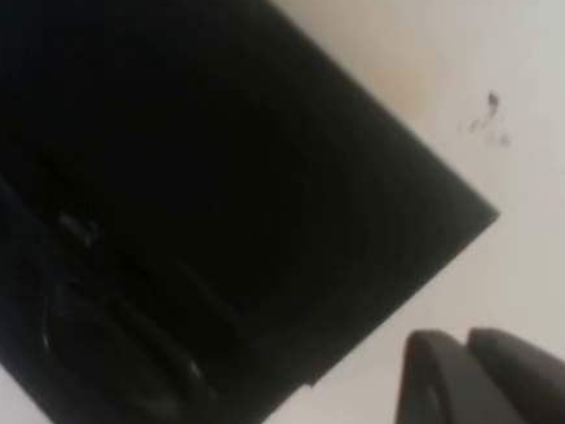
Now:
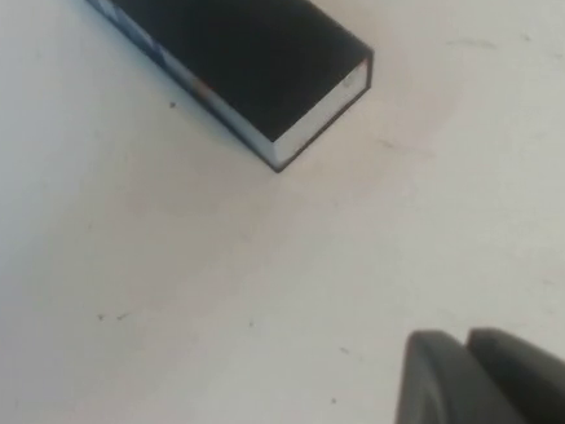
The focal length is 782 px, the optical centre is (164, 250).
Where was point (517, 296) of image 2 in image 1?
out of view
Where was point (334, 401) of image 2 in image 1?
out of view
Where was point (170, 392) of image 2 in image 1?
out of view
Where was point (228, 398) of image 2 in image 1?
out of view
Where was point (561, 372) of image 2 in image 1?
on the gripper
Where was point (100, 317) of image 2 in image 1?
out of view
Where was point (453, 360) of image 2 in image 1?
on the gripper
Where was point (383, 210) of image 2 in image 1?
out of view
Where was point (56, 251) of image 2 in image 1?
out of view
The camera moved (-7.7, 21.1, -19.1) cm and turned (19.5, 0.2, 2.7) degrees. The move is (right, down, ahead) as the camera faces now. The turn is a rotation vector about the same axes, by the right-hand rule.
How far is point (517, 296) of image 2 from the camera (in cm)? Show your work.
Same point in image 1: out of view, so can't triangulate
Estimated depth ≈ 35.7 cm
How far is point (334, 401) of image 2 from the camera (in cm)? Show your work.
Same point in image 1: out of view, so can't triangulate
Estimated depth ≈ 36.0 cm
